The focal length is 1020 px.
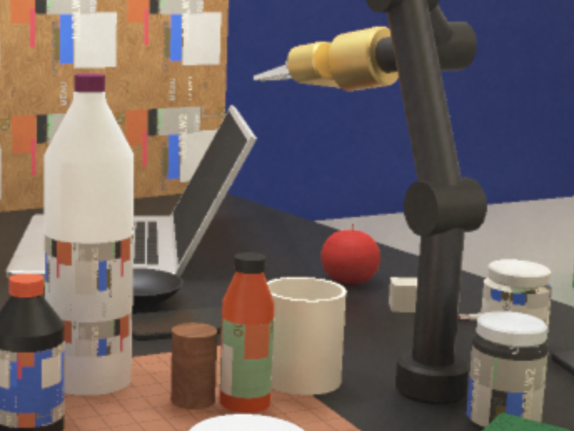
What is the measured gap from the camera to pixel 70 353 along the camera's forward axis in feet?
3.240

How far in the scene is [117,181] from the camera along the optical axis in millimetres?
965

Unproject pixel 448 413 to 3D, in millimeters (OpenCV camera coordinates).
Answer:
(153, 190, 1014)

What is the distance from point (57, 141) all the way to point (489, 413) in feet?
1.558

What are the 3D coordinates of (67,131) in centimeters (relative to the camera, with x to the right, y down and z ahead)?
(-20.9, -8.0, 95.8)

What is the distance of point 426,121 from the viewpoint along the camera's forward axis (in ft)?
3.325

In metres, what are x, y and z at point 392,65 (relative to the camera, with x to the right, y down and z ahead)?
(0.117, -0.167, 1.165)

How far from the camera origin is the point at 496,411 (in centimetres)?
96.4

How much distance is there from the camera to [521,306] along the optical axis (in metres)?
1.154

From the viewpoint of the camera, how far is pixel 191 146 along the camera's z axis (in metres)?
1.975

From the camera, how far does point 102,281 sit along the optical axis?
976mm

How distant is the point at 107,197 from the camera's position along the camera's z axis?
37.82 inches

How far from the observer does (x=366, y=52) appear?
3.818 ft
